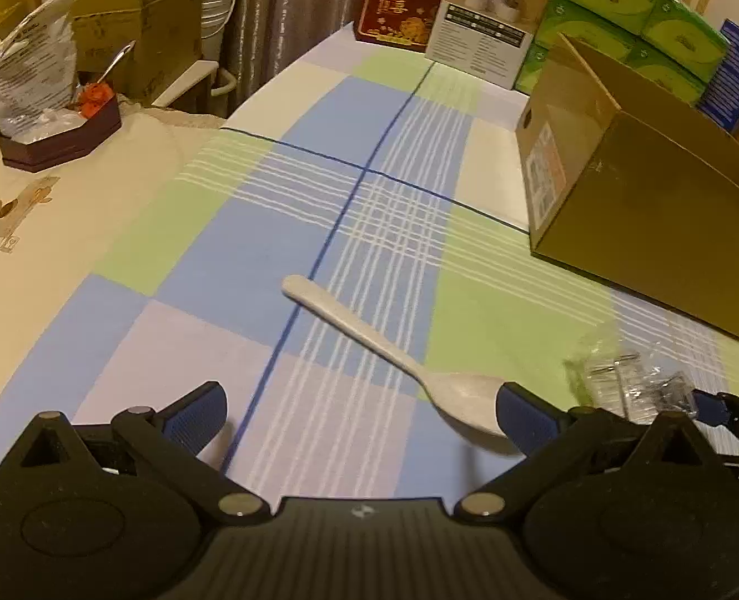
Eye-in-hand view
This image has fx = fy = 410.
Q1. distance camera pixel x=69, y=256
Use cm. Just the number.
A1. 50.3

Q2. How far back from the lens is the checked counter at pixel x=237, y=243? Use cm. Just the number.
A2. 23.5

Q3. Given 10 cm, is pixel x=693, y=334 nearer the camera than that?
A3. no

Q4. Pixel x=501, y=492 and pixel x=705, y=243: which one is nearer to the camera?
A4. pixel x=501, y=492

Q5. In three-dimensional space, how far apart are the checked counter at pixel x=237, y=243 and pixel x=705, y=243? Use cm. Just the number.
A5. 33.3

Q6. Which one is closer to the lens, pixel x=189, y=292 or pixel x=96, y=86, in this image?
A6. pixel x=189, y=292

